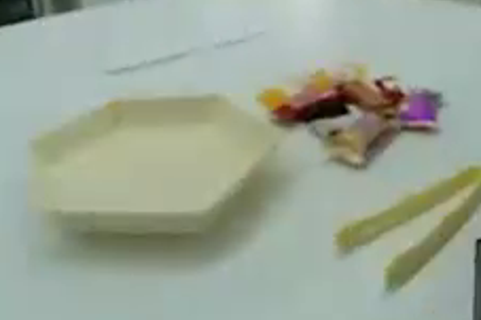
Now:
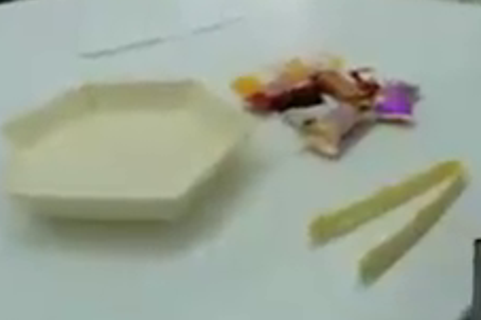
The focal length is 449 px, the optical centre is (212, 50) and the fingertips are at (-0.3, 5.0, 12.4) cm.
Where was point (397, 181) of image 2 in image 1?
[421, 188]
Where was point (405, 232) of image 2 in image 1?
[431, 238]
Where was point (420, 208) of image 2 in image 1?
[445, 215]
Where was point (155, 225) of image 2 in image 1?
[183, 238]
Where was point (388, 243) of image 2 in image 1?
[414, 250]
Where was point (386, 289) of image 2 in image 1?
[412, 297]
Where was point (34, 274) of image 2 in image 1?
[62, 288]
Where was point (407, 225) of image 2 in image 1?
[433, 232]
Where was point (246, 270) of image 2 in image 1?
[274, 280]
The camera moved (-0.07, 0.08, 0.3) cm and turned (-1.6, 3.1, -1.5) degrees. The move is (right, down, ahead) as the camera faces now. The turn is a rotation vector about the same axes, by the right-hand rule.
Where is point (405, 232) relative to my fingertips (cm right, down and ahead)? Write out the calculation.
Match in image 1: (431, 238)
Lens distortion: too large to triangulate
Estimated depth ~ 24.4 cm
Right of the camera ~ 12.0 cm
Down from the camera ~ 11.3 cm
From the fingertips = (right, down, depth) - fingertips = (12.0, 11.3, 24.4) - (-0.3, 5.0, 12.4) = (12.3, 6.3, 12.0) cm
Between the fingers? no
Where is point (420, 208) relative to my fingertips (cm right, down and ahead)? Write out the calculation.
Match in image 1: (445, 215)
Lens distortion: too large to triangulate
Estimated depth ~ 25.8 cm
Right of the camera ~ 13.7 cm
Down from the camera ~ 10.3 cm
From the fingertips = (right, down, depth) - fingertips = (13.7, 10.3, 25.8) - (-0.3, 5.0, 12.4) = (14.0, 5.3, 13.4) cm
Between the fingers? no
